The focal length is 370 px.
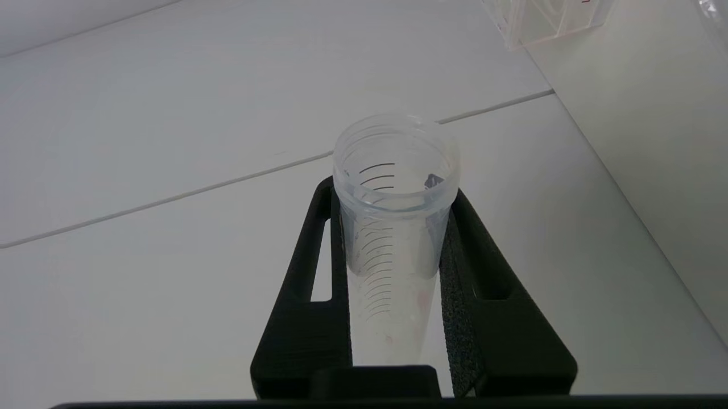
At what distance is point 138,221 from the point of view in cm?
38.5

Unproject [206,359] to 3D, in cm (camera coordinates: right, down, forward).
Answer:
(-13.3, 13.6, 31.5)

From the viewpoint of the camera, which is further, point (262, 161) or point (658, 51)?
point (262, 161)

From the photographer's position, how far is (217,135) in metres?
0.42

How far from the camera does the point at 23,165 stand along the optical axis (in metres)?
0.45

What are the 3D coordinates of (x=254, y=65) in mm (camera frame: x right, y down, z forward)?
(-135, -173, 465)

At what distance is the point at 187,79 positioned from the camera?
1.544 ft

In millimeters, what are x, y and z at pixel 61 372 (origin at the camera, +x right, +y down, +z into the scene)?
(-270, 155, 329)

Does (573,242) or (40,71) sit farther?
(40,71)

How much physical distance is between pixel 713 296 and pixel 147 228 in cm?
49.4

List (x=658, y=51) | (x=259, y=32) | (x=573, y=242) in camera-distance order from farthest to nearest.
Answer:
(x=259, y=32) > (x=573, y=242) > (x=658, y=51)

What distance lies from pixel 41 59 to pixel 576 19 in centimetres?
69.4

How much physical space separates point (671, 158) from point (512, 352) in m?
0.30

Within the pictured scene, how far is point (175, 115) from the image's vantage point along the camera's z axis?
44.7 centimetres

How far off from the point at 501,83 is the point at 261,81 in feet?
0.92

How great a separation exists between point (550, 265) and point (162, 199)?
38.8 cm

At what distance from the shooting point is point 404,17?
0.47 m

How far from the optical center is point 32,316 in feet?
1.16

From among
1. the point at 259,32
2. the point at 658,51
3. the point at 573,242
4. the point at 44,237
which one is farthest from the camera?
the point at 259,32

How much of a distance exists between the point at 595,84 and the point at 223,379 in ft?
1.34

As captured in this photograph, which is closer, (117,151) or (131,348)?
(131,348)

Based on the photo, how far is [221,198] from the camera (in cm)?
38.4

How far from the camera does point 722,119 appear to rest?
230mm
